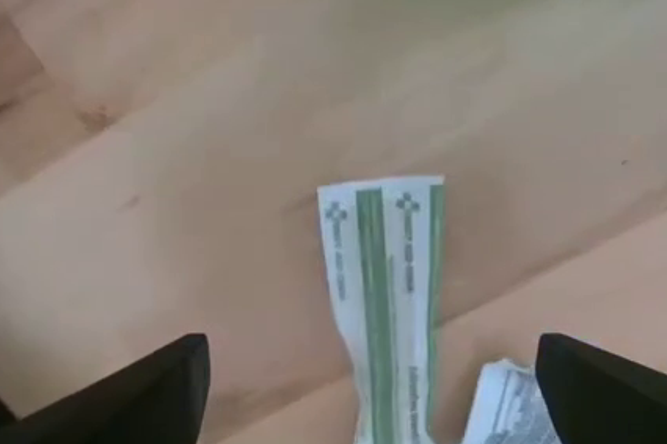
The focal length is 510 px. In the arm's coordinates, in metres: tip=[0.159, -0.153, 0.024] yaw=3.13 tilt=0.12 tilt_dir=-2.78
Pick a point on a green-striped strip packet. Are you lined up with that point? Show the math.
Green-striped strip packet: at (388, 317)
Where the gripper would land: (355, 299)
Gap right in the picture ~ 0.009 m
Gap up in the picture ~ -0.006 m
Picture right, in the arm's axes = (cos(yaw), sin(yaw)) = (cos(3.13), sin(3.13)) = (-1.000, 0.012)
Picture up, in the arm's axes = (-sin(yaw), cos(yaw)) = (-0.012, -1.000)
Move = gap right * picture right + gap up * picture up = 0.009 * (-1.000, 0.012) + (-0.006) * (-0.012, -1.000) = (-0.009, 0.006) m
Goal = tip + move = (0.159, -0.153) + (-0.009, 0.006) = (0.150, -0.147) m
Length of the move = sqrt((-0.009)**2 + 0.006**2) = 0.011 m
Lined up (within 0.02 m)? 0.011 < 0.02, so yes
